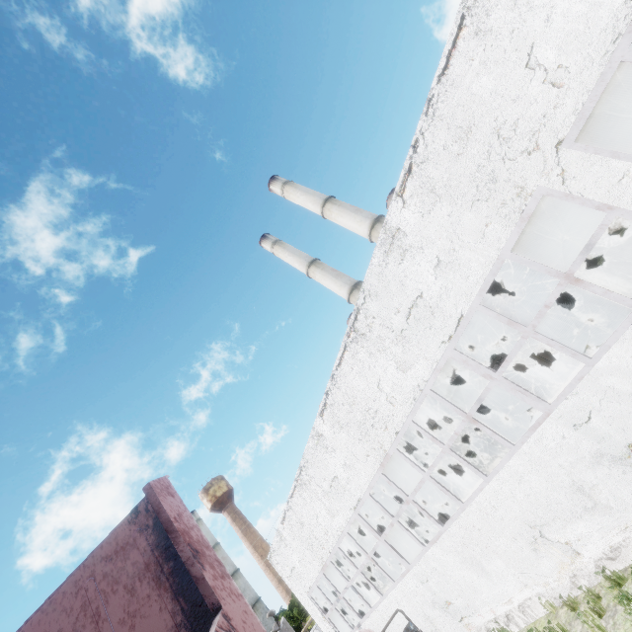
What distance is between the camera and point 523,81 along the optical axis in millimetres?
5730

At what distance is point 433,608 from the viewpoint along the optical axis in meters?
10.6

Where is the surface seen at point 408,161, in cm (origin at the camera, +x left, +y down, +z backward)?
(-216, -361, -739)

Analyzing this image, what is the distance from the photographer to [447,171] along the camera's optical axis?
6.91m

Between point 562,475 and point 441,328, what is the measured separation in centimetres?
407

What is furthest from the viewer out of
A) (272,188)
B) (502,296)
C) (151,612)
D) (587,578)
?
(272,188)

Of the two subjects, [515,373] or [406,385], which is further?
[515,373]

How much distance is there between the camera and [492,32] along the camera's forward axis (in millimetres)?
5836

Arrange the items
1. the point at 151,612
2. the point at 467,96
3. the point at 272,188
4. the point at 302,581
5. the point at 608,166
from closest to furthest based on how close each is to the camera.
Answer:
the point at 151,612 < the point at 608,166 < the point at 467,96 < the point at 302,581 < the point at 272,188

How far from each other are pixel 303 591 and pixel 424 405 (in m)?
18.3

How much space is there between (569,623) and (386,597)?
6.86 meters

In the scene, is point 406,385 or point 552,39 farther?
point 406,385

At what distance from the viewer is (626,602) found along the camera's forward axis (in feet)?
18.1

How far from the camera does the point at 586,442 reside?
656 cm

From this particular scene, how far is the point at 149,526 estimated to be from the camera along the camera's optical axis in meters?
2.60

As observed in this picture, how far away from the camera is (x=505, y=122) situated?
19.9ft

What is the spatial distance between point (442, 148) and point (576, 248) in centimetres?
1875

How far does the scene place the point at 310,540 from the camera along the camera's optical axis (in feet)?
47.5

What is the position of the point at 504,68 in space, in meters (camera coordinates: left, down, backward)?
(-3.49, -4.59, -5.86)

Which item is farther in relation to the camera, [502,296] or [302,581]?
[502,296]

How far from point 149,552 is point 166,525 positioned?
47 cm

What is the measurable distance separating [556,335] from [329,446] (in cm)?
1029

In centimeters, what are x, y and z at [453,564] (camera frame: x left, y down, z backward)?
(-417, 752, -957)
